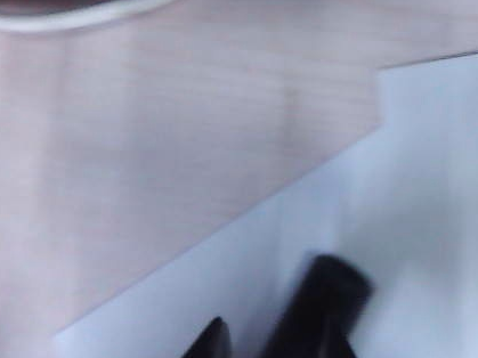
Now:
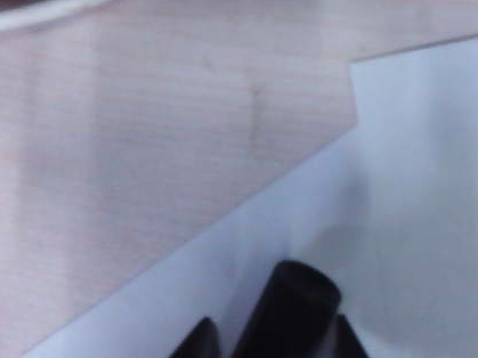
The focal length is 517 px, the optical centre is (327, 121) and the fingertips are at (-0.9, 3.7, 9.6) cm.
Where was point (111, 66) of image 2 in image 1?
[152, 68]
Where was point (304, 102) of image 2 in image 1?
[334, 103]
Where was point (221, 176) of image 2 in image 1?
[255, 169]
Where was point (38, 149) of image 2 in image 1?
[77, 143]
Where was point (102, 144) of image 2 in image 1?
[140, 138]
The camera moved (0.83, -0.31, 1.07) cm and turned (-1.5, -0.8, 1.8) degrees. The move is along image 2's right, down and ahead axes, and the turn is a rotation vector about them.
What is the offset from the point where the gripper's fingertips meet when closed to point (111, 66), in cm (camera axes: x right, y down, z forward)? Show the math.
In image 1: (152, 68)
Lens distortion: small
Corrected for the turn = (152, 68) rotated by (1.5, 0.8, -1.8) degrees = (158, 60)
Disparity in x = 158 - 111 = 47 px
Pixels from centre = 158 - 327 = -169 px
Depth = (focal length * move right - pixels from centre * move ahead) / disparity = (517 * 0.83 - (-169) * 1.07) / 47 = (429.11 - (-180.83)) / 47 = 609.94 / 47 = 13.0 cm
Right of the camera = (x - centre x) * depth / focal length = (111 - 327) * 13.0 / 517 = -5.4 cm
Down from the camera = (y - centre y) * depth / focal length = (66 - 121) * 13.0 / 517 = -1.4 cm
From the fingertips = (right, down, depth) - fingertips = (-5.4, -1.4, 13.0) - (-0.9, 3.7, 9.6) = (-4.5, -5.1, 3.4) cm
Would closing now pinch that exact spot? no
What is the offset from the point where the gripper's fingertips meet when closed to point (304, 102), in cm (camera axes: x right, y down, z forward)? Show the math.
In image 1: (334, 103)
Lens distortion: small
Corrected for the turn = (334, 103) rotated by (1.5, 0.8, -1.8) degrees = (340, 89)
Disparity in x = 340 - 304 = 36 px
Pixels from centre = 340 - 327 = 13 px
Depth = (focal length * move right - pixels from centre * move ahead) / disparity = (517 * 0.83 - 13 * 1.07) / 36 = (429.11 - 13.91) / 36 = 415.2 / 36 = 11.5 cm
Right of the camera = (x - centre x) * depth / focal length = (304 - 327) * 11.5 / 517 = -0.5 cm
Down from the camera = (y - centre y) * depth / focal length = (102 - 121) * 11.5 / 517 = -0.4 cm
From the fingertips = (right, down, depth) - fingertips = (-0.5, -0.4, 11.5) - (-0.9, 3.7, 9.6) = (0.4, -4.1, 1.9) cm
Would closing now pinch that exact spot? no
